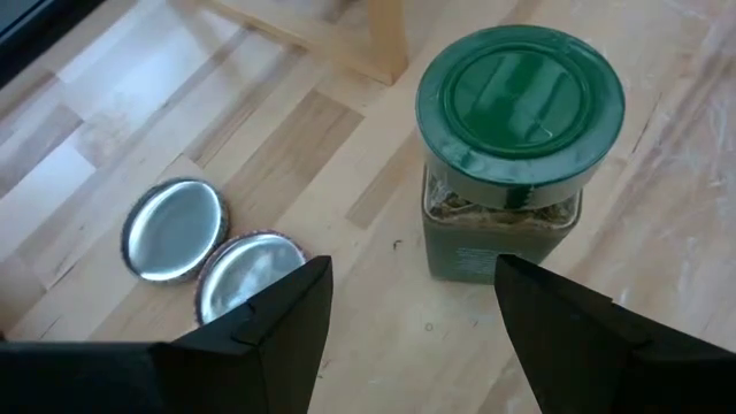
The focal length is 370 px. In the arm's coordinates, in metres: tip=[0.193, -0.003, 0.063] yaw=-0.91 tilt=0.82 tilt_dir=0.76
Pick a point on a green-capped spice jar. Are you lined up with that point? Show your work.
Green-capped spice jar: pixel (505, 150)
Where the gripper would land if it went straight down: (411, 319)
Error right in the picture: about 0.023 m
Error up in the picture: about 0.015 m
Picture right, in the arm's axes = (cos(yaw), sin(yaw)) = (cos(-0.91), sin(-0.91)) = (0.614, -0.790)
Picture up, in the arm's axes = (-sin(yaw), cos(yaw)) = (0.790, 0.614)
Move = error right * picture right + error up * picture up = 0.023 * (0.614, -0.790) + 0.015 * (0.790, 0.614) = (0.026, -0.009) m
Target = tip + move = (0.193, -0.003) + (0.026, -0.009) = (0.219, -0.012) m
Distance to move = sqrt(0.026^2 + (-0.009)^2) = 0.028 m
Lined up (within 0.02 m)? 0.028 >= 0.02, so no
